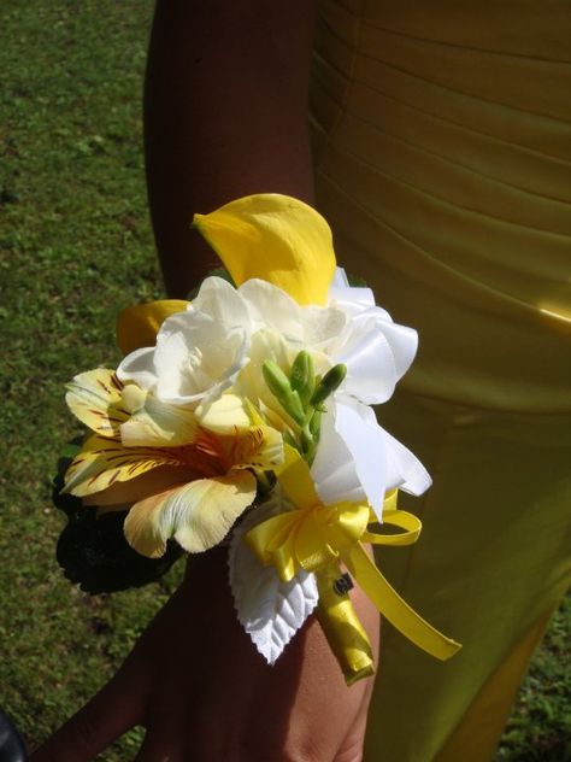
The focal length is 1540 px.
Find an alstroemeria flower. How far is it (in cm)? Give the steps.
Position in the image: (177, 475)
Edges: (64, 490), (281, 458)
Size in the image = sqrt((281 - 64)^2 + (490 - 458)^2) = 219 px
Physical size ≈ 5.9 cm
Distance = focal length * physical size / size in the image = 1540 * 5.9 / 219 = 41.5 cm
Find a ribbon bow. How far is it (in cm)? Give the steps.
Position in the image: (345, 545)
Edges: (277, 478), (460, 646)
Size in the image = sqrt((460 - 277)^2 + (646 - 478)^2) = 248 px
Physical size ≈ 6.9 cm
Distance = focal length * physical size / size in the image = 1540 * 6.9 / 248 = 42.8 cm
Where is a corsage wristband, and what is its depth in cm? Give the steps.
Position in the image: (263, 433)
Edges: (205, 216), (349, 683)
Size in the image = sqrt((349 - 205)^2 + (683 - 216)^2) = 489 px
Physical size ≈ 13.4 cm
Distance = focal length * physical size / size in the image = 1540 * 13.4 / 489 = 42.2 cm
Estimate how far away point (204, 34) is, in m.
0.48
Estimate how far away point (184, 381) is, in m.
0.42
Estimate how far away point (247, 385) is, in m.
0.42
